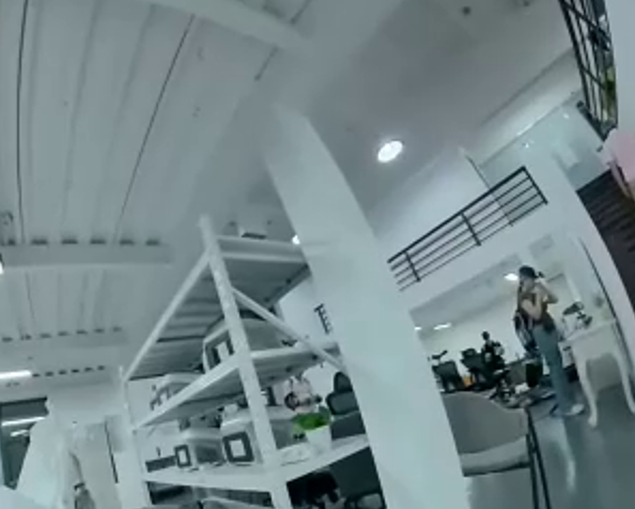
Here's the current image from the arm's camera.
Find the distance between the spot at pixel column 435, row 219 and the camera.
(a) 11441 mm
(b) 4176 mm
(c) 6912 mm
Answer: (c) 6912 mm
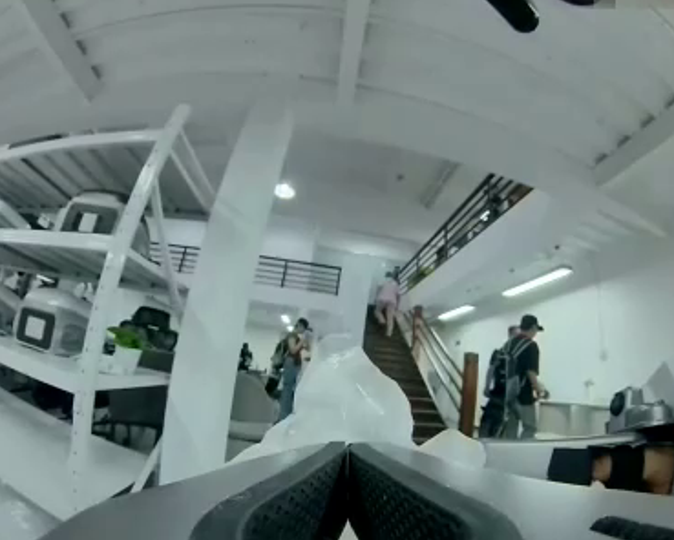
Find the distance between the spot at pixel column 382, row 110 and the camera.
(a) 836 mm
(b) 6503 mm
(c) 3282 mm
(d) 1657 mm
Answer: (d) 1657 mm
